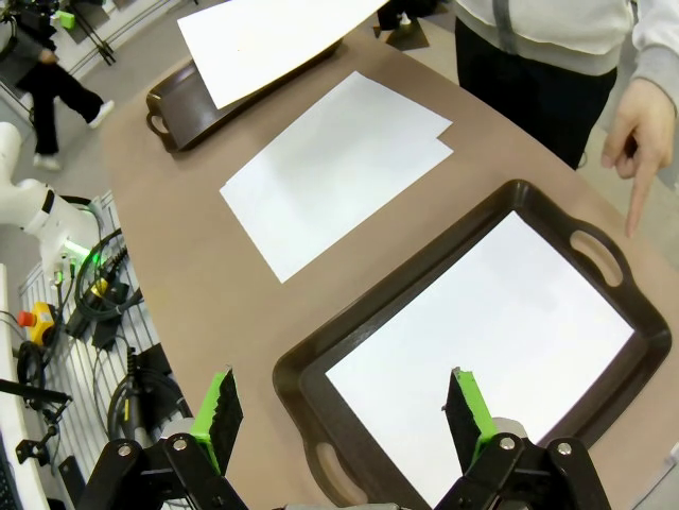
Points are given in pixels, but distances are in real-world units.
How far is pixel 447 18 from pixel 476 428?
2473 millimetres

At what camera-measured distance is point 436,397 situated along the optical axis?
0.380 meters

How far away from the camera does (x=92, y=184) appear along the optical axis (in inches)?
86.10

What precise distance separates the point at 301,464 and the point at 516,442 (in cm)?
35.8

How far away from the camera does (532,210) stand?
0.428 m

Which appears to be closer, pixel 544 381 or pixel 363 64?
pixel 544 381

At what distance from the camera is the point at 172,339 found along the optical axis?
495 mm

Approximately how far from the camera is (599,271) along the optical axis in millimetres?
381

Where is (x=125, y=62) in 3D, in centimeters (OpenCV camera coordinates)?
(-210.5, -197.6, 290.8)

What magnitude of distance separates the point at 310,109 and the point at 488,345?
18.16 inches

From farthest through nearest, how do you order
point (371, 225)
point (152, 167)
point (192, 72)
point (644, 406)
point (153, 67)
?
point (153, 67)
point (192, 72)
point (152, 167)
point (371, 225)
point (644, 406)

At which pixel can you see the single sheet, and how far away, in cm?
(488, 320), 39.8 cm

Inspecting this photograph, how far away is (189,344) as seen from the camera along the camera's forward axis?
485mm

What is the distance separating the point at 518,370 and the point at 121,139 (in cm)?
87.9

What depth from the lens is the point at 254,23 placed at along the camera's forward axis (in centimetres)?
35.9

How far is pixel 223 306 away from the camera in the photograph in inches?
19.48

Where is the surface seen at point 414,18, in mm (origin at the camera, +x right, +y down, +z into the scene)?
(429, -1493, 1945)

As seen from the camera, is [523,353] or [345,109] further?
[345,109]
